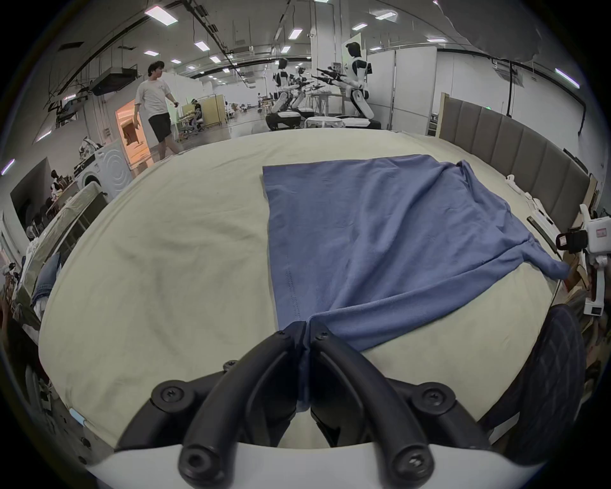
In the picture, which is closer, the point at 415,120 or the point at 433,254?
the point at 433,254

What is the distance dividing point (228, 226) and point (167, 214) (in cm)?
17.4

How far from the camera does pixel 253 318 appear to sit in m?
0.158

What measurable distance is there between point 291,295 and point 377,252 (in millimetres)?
104

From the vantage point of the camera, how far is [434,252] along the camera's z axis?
0.636 feet

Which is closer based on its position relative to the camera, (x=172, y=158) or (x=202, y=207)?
(x=202, y=207)

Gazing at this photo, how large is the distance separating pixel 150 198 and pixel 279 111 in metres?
3.838

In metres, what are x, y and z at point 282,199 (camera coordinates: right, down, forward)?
(-0.038, -0.075, 0.287)

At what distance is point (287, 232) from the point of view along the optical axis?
0.233 meters

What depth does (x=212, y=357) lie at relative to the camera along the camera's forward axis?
0.129m

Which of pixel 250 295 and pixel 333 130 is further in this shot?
pixel 333 130

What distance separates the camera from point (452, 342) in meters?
0.123

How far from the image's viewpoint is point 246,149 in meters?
0.578

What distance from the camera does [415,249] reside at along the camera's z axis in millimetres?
198

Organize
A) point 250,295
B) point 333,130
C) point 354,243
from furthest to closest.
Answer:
point 333,130
point 354,243
point 250,295

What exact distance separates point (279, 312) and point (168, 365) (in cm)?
13.0

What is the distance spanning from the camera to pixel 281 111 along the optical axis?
10.267 ft

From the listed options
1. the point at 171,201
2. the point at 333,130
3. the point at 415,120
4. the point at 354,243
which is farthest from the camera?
the point at 415,120

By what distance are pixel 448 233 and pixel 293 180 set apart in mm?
284

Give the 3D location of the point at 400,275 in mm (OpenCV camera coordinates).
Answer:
(101, 32, 175)

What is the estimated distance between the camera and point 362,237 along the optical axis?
0.209 m

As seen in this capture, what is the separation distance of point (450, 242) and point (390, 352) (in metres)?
0.178

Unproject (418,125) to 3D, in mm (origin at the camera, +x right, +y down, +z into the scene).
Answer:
(1817, -1935, 2125)
